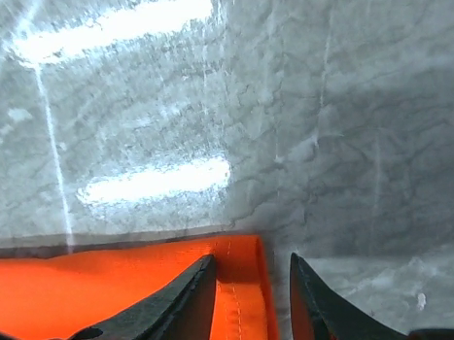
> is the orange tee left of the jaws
Yep.
